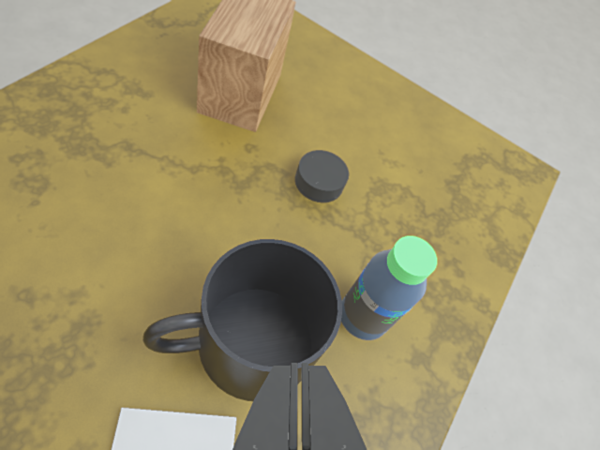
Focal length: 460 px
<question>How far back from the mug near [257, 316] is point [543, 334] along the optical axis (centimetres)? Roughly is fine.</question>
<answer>87</answer>
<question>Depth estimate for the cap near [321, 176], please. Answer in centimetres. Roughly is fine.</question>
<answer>44</answer>
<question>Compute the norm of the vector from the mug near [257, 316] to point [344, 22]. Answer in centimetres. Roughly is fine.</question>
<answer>170</answer>
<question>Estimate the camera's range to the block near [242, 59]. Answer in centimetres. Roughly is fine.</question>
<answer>41</answer>
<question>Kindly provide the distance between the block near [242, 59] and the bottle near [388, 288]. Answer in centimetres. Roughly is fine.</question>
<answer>24</answer>
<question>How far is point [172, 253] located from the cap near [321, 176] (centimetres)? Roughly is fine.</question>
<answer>15</answer>
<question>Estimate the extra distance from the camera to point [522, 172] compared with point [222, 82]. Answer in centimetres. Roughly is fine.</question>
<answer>10</answer>
